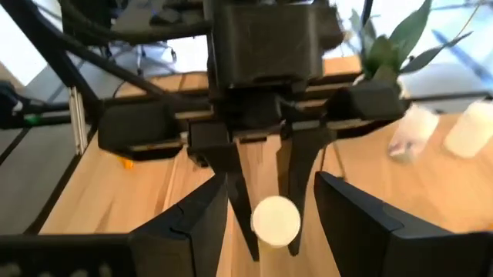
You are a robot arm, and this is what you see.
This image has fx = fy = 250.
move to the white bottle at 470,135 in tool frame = Right 22.7 centimeters / down 3.4 centimeters / forward 15.7 centimeters.
